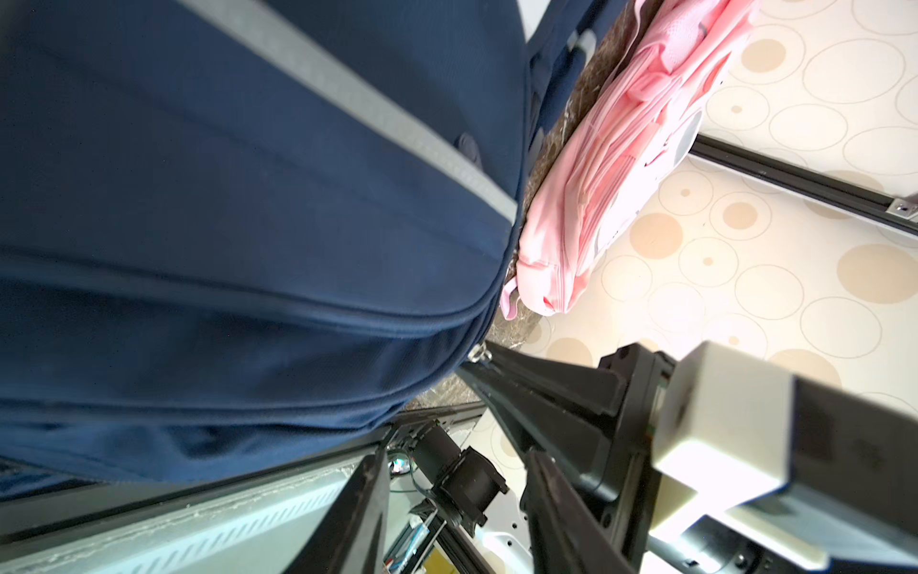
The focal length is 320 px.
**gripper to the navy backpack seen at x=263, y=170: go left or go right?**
left

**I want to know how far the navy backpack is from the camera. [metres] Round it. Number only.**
0.07

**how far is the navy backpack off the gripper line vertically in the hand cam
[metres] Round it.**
up by 0.08

